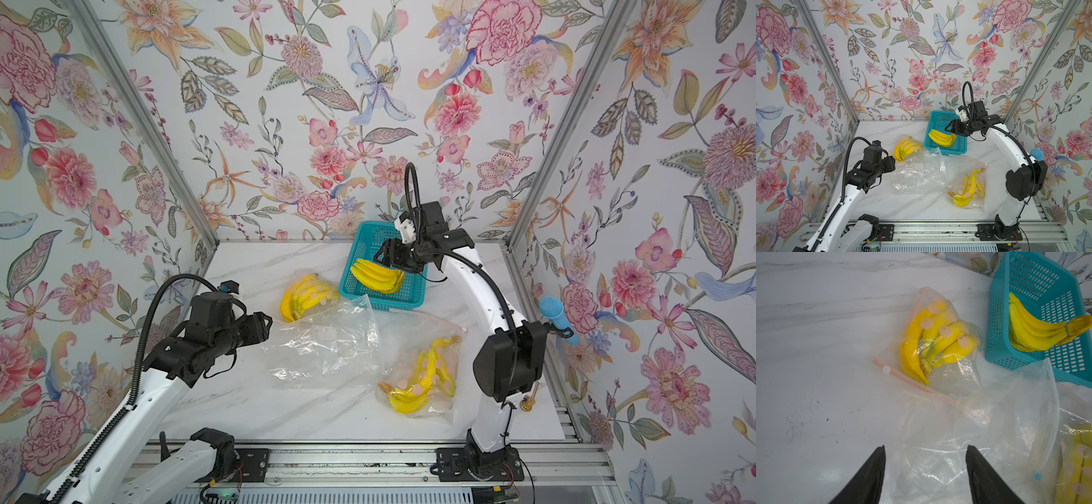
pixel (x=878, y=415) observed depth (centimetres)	27.0
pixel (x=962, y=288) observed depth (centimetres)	41.6
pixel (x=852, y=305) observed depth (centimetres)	31.2
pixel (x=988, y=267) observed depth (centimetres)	47.1
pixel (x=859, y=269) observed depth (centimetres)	34.0
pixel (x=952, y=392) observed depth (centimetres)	32.1
